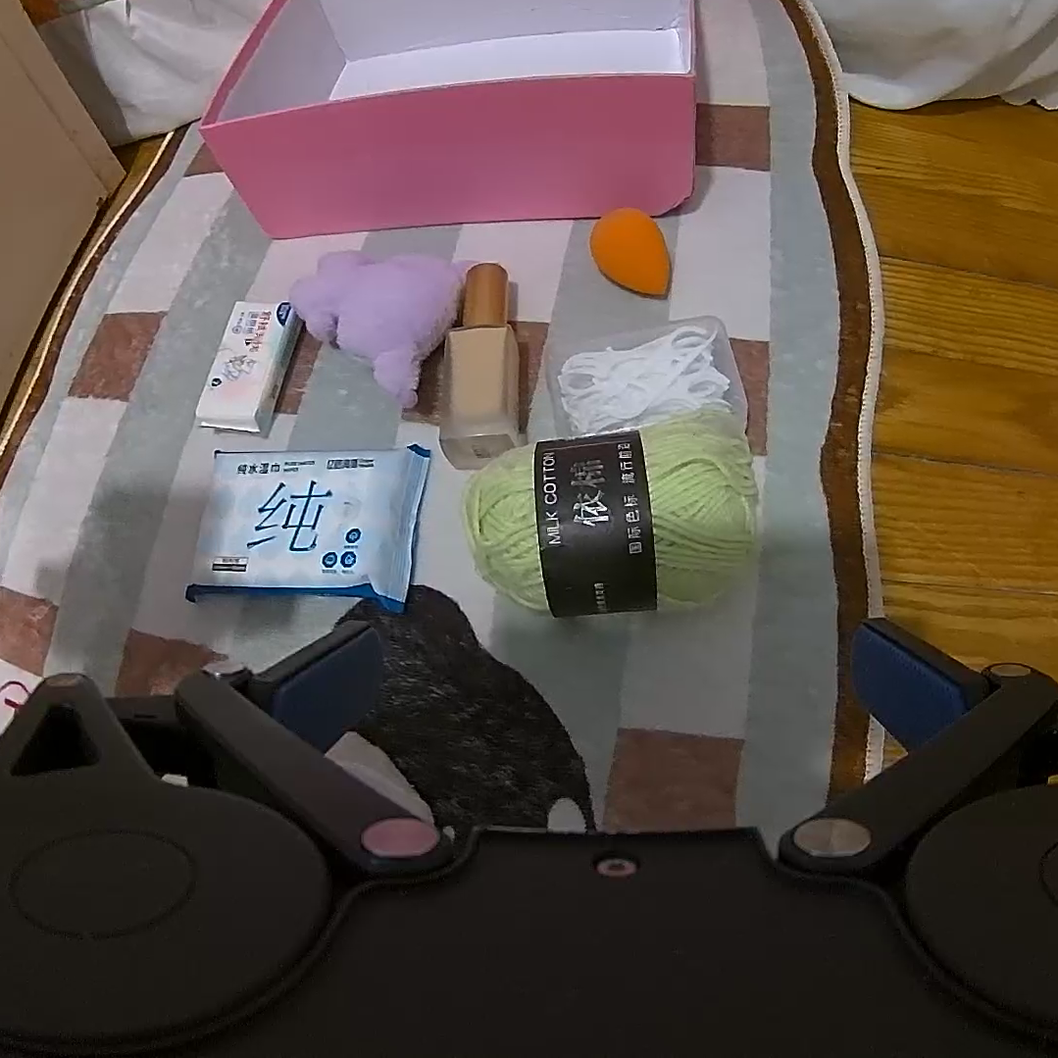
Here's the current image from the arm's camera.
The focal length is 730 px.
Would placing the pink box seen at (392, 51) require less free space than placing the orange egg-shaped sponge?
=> No.
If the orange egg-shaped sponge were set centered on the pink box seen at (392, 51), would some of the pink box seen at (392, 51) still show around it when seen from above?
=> Yes.
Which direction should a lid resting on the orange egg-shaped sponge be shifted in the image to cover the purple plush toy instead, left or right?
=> Left.
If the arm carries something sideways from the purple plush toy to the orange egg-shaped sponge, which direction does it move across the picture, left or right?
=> Right.
